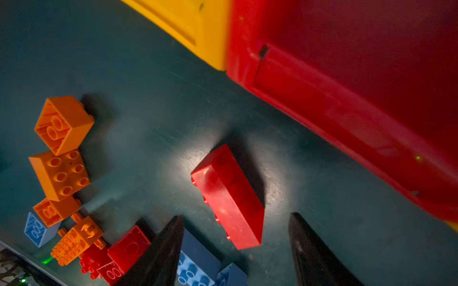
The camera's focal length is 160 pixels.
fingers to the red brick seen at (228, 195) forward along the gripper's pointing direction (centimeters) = 1.4
